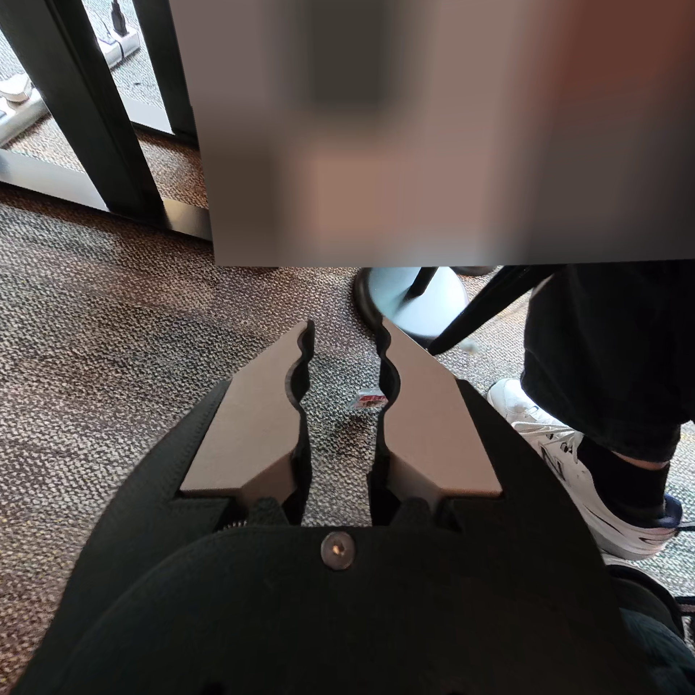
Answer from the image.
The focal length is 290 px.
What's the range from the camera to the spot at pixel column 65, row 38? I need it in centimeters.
33cm
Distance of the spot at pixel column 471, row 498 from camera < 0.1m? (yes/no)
yes
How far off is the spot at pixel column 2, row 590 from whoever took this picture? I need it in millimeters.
315mm
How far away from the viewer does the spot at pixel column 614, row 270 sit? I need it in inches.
10in
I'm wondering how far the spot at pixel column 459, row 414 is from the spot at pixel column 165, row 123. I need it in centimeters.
90cm
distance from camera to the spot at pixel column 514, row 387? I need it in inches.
21in
